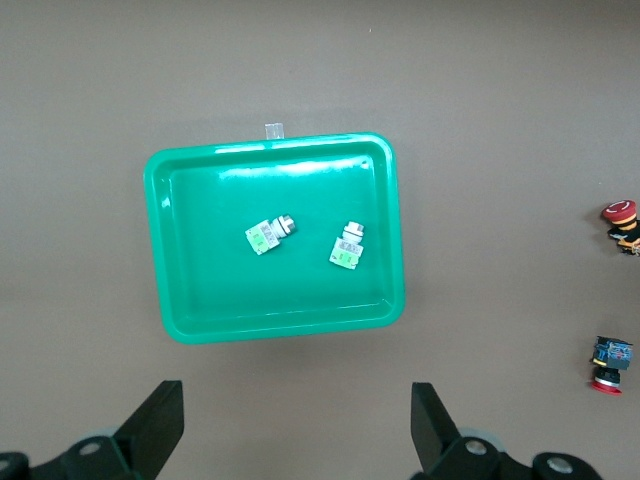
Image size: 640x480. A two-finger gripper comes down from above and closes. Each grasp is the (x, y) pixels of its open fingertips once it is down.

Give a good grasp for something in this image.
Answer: [[262, 213], [283, 249]]

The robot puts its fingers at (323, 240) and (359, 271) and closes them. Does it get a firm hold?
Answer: Yes

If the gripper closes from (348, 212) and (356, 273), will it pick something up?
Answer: Yes

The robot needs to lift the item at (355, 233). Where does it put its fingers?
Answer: [[328, 236], [367, 250]]

